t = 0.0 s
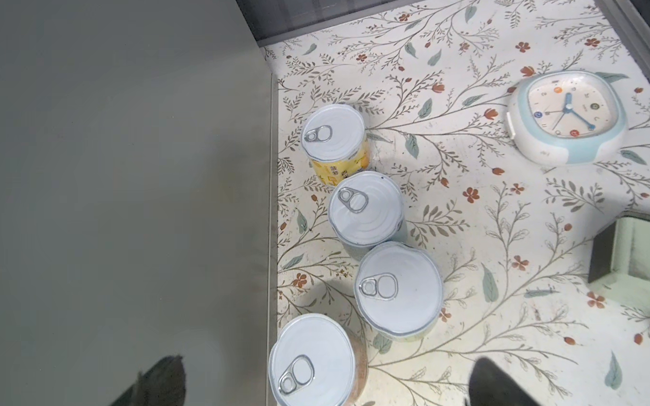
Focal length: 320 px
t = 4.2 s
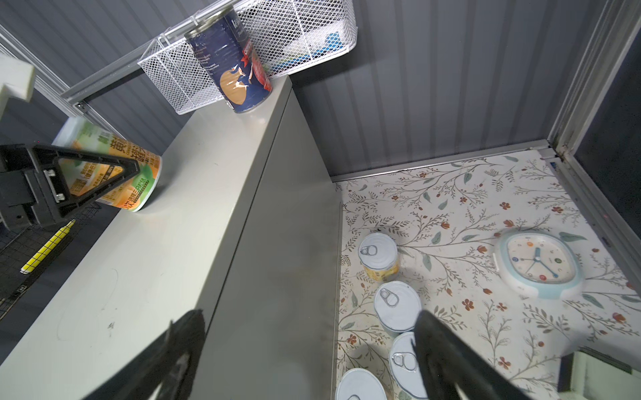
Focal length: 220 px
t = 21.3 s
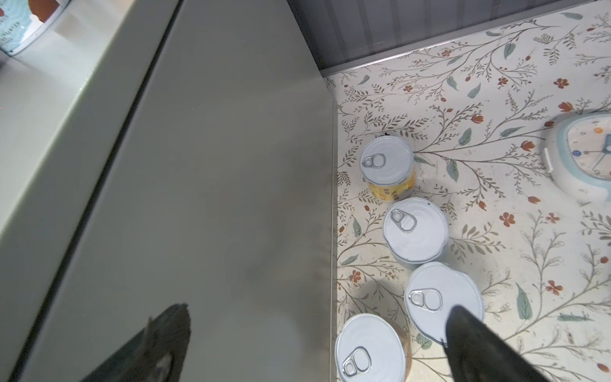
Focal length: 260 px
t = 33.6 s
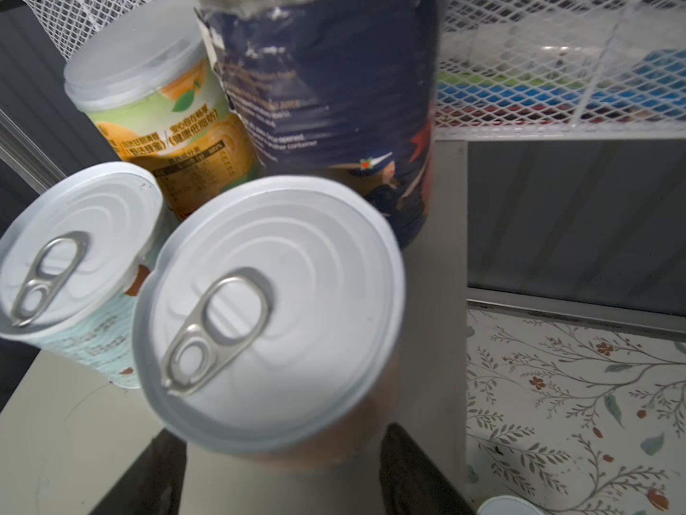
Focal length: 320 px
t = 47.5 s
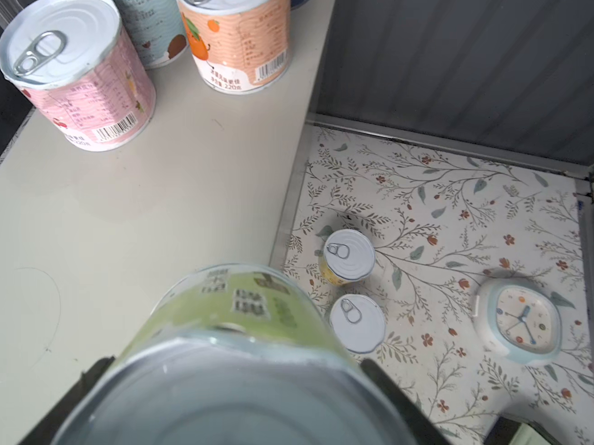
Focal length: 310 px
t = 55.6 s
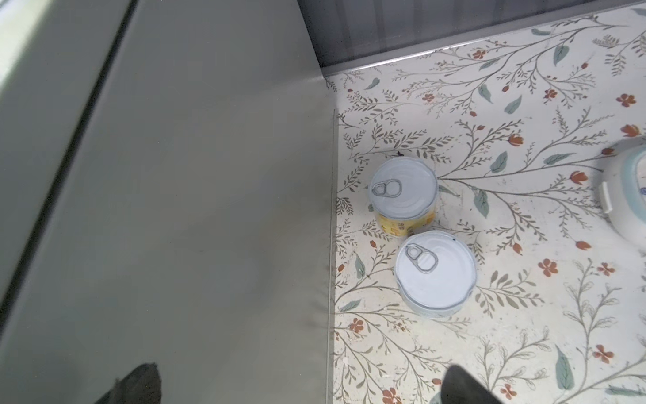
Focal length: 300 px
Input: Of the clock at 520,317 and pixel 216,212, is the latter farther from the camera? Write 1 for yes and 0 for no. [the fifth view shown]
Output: 0
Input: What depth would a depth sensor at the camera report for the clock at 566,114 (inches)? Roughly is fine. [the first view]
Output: Roughly 13 in.
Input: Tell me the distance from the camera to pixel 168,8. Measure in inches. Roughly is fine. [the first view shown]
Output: Maybe 10 in.
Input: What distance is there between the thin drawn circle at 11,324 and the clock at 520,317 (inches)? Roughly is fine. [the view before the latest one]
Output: Straight line: 23 in.
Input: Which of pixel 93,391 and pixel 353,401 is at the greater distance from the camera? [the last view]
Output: Pixel 353,401 lies farther out.
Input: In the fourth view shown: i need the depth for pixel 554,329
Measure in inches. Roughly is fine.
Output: About 19 in from the camera.
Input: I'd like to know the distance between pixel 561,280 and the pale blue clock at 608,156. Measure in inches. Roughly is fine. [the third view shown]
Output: Approximately 6 in.
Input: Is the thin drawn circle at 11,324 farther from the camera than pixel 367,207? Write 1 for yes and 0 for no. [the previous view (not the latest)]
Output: 0
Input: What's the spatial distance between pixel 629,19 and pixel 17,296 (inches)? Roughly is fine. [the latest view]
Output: Close to 25 in.
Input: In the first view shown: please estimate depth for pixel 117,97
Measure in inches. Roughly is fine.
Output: Estimated at 7 in.
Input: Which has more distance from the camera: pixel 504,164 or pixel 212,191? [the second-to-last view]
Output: I'd go with pixel 504,164.
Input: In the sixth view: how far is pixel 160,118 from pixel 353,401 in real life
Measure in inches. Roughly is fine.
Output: Roughly 13 in in a straight line.
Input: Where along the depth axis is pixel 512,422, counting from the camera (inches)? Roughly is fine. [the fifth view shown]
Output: Its depth is about 18 in.
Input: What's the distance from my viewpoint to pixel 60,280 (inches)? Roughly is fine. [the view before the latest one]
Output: Its depth is about 6 in.
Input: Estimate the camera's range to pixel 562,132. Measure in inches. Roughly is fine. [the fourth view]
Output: About 7 in.
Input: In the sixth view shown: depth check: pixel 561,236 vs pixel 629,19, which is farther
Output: It would be pixel 629,19.
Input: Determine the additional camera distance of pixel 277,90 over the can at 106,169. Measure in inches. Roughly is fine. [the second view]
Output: Looks like 4 in.
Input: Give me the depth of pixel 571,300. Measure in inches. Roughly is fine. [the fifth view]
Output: The camera is 22 in from pixel 571,300.
